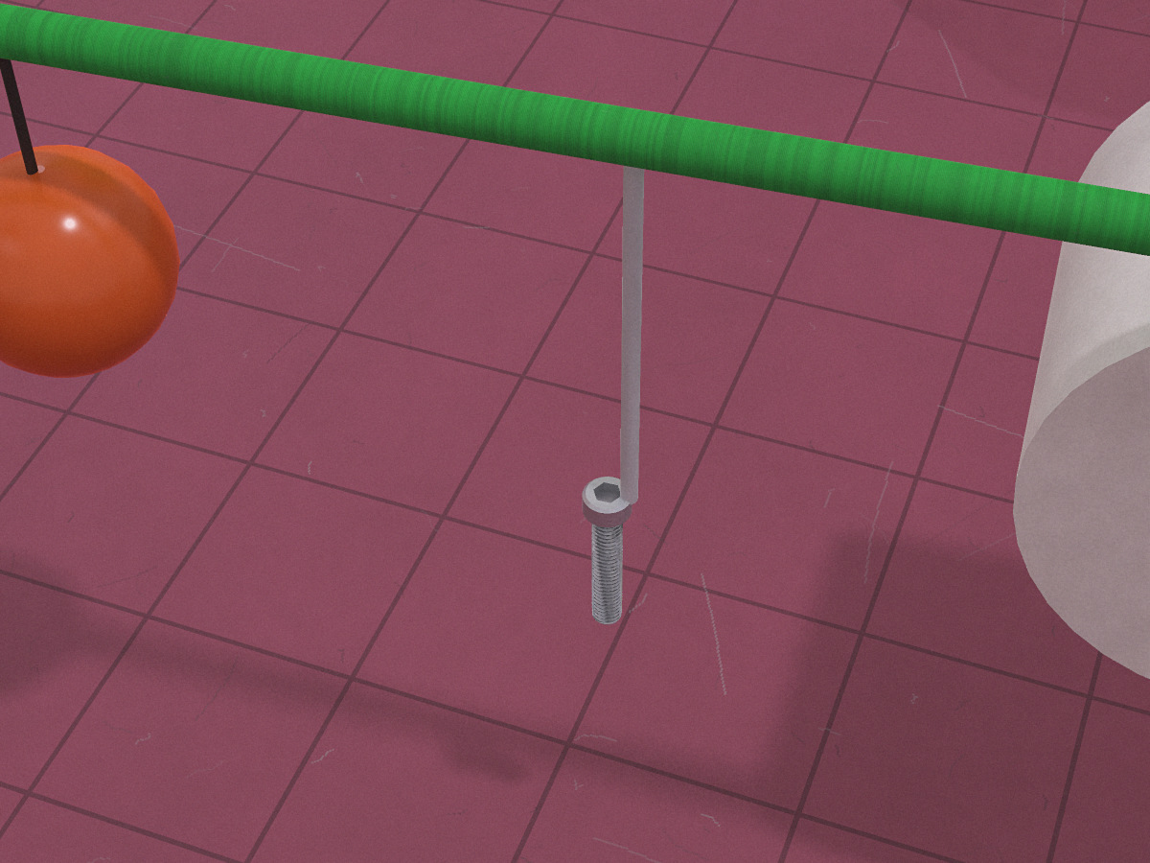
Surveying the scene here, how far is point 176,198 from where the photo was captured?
1.970 feet

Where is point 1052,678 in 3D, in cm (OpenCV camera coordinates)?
(11.2, 5.8, 47.2)

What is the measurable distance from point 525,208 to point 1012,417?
15.7 centimetres

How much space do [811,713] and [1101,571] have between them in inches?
5.16

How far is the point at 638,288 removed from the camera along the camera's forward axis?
0.335m

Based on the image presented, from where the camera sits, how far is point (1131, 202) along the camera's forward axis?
0.970 ft

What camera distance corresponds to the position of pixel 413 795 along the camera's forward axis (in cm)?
45.1

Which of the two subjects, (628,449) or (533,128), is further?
(628,449)

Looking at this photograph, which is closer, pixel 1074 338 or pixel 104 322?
pixel 1074 338

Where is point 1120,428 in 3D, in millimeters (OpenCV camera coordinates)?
(88, -1, 326)

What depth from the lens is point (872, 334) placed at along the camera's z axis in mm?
556

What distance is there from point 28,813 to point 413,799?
0.280 ft

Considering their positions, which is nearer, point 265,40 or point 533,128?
point 533,128

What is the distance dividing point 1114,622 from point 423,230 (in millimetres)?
288

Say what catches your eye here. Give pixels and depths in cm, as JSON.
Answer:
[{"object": "bolt", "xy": [606, 545], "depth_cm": 38.0}]

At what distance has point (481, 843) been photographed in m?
0.442

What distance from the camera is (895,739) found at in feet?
1.511

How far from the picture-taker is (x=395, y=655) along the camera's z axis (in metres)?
0.479
